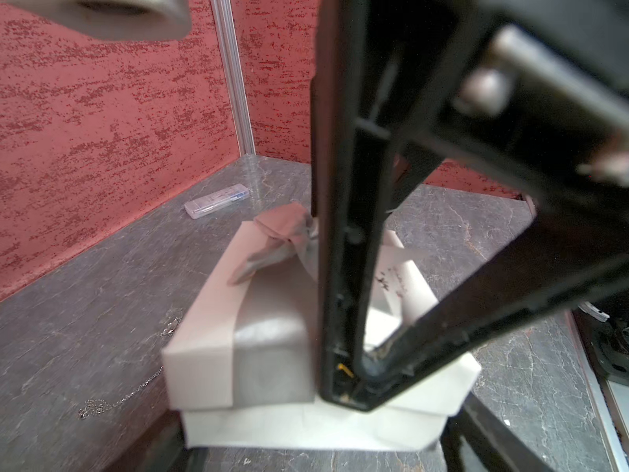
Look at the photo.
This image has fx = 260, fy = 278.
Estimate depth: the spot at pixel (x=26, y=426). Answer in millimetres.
263 mm

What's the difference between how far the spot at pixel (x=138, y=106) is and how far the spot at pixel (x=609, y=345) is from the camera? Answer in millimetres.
238 mm

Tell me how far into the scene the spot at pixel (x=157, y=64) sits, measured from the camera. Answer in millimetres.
539 mm

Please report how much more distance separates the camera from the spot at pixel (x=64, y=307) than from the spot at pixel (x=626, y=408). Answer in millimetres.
128 mm

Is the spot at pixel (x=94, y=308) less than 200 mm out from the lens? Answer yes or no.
No

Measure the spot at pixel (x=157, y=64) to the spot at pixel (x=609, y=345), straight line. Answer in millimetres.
816 mm

